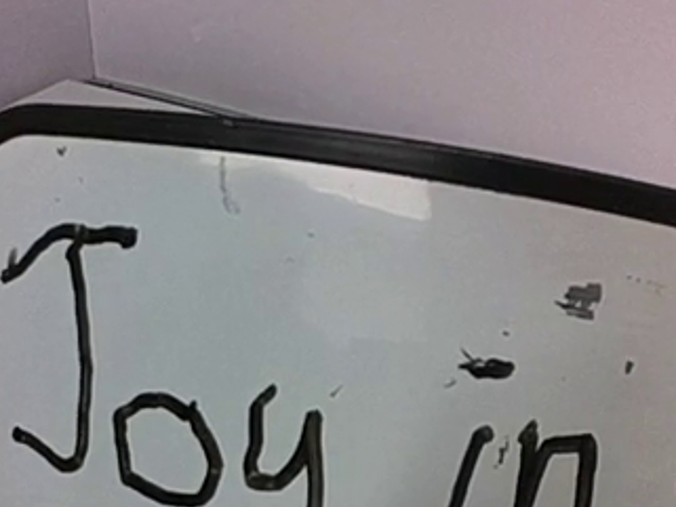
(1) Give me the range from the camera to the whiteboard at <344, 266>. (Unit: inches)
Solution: 4.4in
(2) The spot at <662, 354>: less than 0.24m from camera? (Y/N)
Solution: Y
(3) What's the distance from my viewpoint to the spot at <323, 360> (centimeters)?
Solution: 11.3cm
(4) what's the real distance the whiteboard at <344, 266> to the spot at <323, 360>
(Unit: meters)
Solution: 0.015m
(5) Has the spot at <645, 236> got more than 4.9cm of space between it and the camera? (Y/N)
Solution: Y
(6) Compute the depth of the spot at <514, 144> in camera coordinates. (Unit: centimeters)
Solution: 54.8cm
